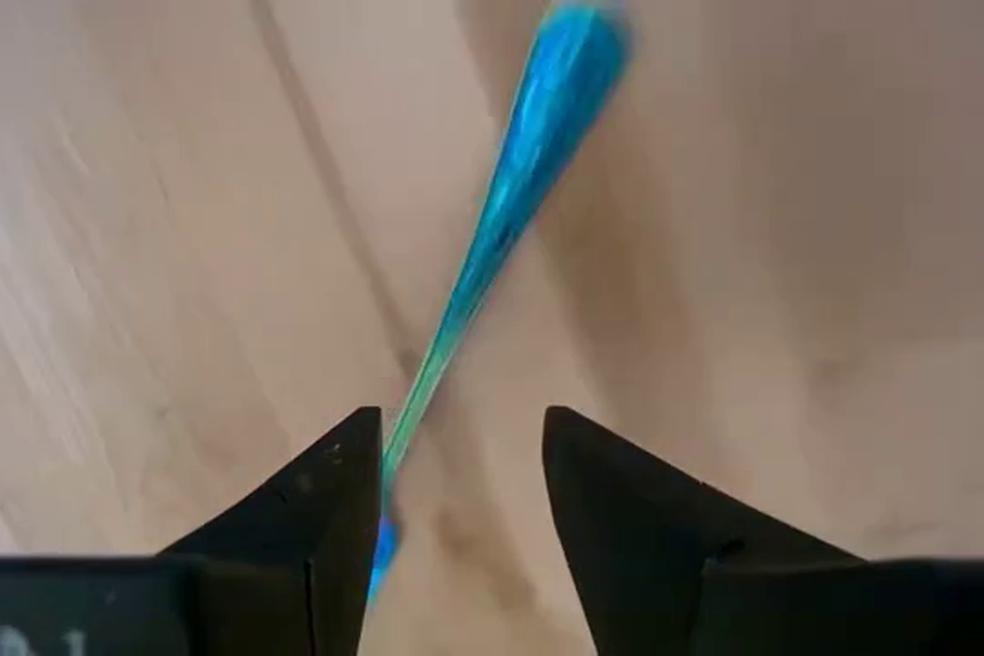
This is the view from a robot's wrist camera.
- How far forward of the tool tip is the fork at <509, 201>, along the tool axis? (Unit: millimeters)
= 52
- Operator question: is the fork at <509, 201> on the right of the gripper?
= Yes.
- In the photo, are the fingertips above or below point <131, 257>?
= Below.
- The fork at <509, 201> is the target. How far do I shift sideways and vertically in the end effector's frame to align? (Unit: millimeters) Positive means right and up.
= [13, 36]
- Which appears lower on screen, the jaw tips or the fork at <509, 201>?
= The jaw tips.
